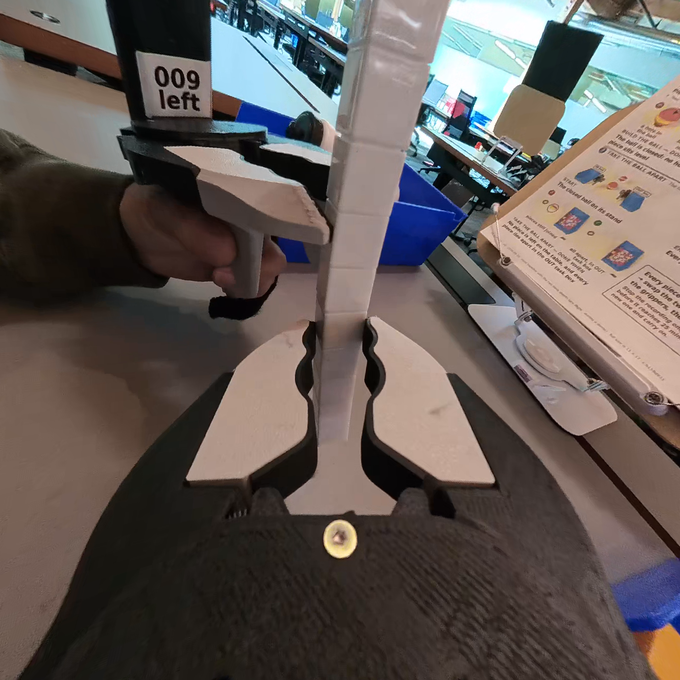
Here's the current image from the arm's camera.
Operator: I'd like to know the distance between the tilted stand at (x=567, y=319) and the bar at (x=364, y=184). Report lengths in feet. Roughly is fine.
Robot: 1
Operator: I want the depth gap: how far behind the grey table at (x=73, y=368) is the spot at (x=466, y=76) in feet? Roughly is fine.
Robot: 15
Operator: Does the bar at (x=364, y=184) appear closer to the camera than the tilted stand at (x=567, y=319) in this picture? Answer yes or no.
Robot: Yes
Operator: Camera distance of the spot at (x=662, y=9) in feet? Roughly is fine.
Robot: 14
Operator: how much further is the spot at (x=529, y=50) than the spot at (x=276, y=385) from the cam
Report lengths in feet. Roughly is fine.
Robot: 15
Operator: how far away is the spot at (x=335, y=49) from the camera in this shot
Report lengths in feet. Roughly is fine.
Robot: 11
